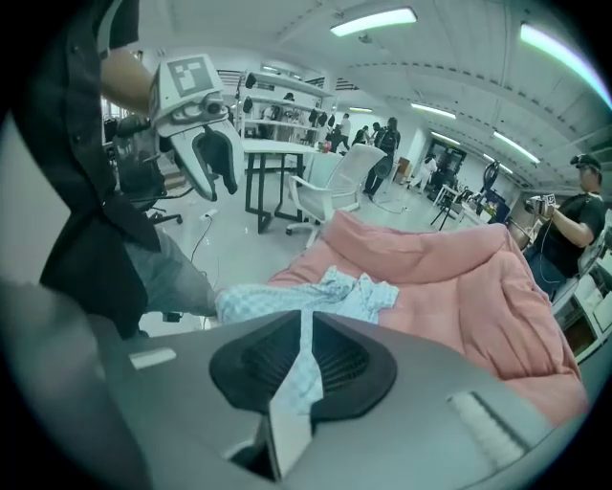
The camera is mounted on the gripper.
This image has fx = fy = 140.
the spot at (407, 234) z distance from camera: 19.9 in
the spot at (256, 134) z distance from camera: 118.2 in
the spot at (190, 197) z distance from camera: 61.2 in
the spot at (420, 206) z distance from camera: 119.2 in
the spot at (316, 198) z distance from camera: 37.3 in
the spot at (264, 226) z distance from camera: 54.5 in
